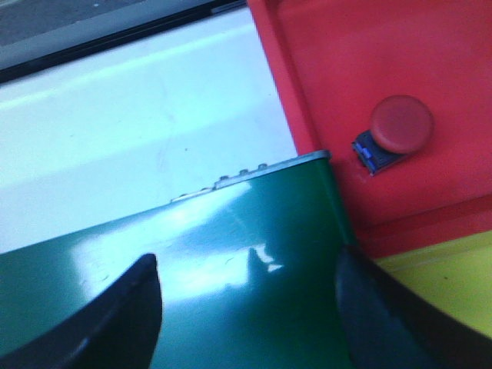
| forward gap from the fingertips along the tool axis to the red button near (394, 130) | 0.13 m |
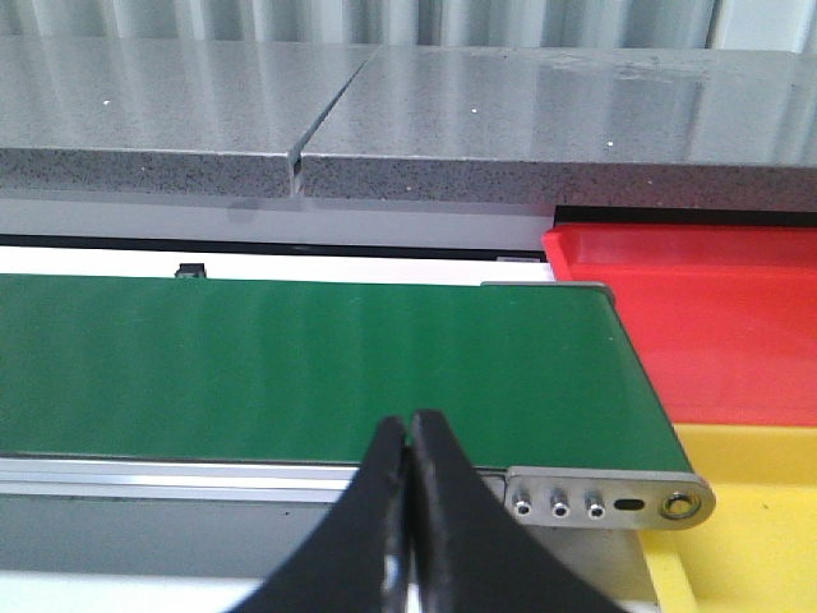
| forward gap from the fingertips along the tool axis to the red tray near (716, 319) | 0.34 m |
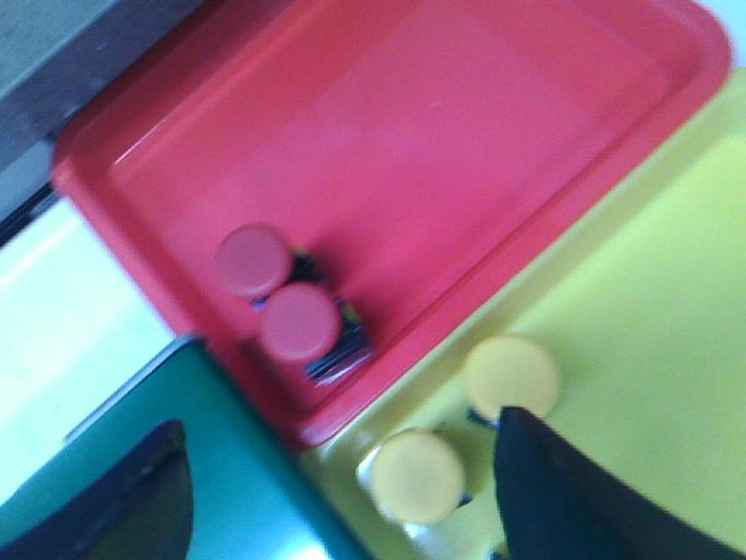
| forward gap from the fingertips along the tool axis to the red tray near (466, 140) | 0.28 m |
